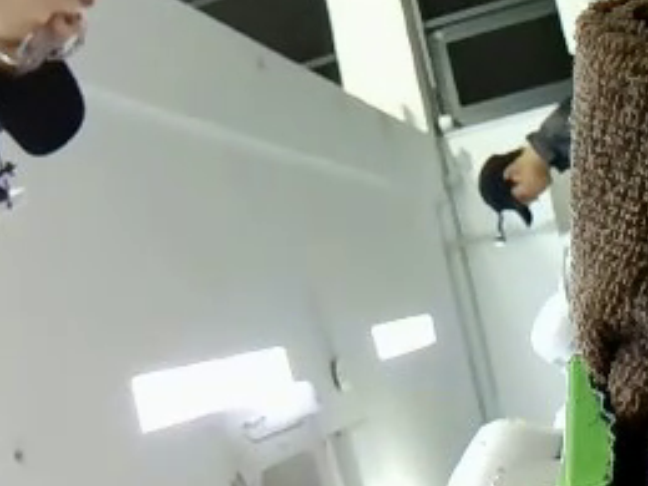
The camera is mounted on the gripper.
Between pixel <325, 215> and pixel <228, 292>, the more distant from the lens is pixel <325, 215>.
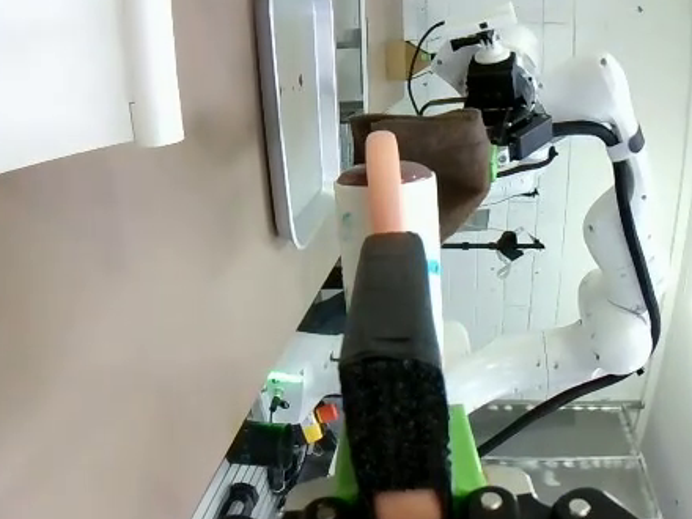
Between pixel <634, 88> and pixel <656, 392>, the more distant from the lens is pixel <656, 392>.
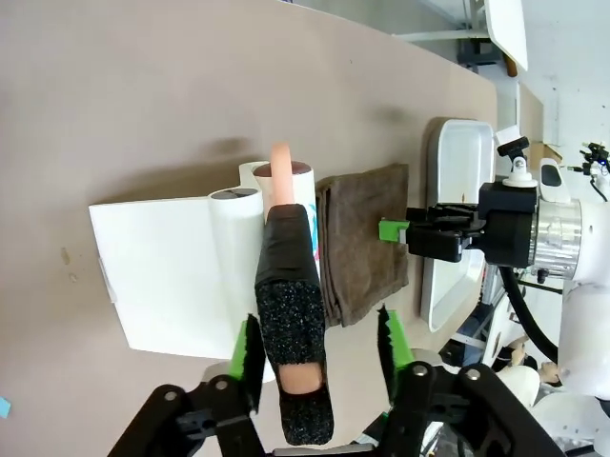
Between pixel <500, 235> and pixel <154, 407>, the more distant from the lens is pixel <500, 235>.
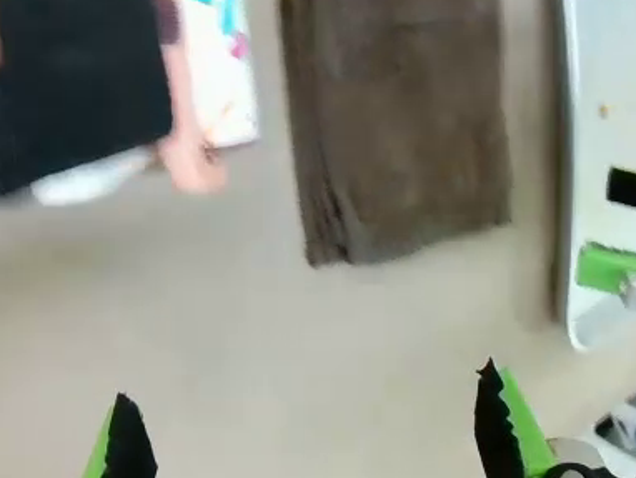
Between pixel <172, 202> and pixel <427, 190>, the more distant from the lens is pixel <427, 190>.
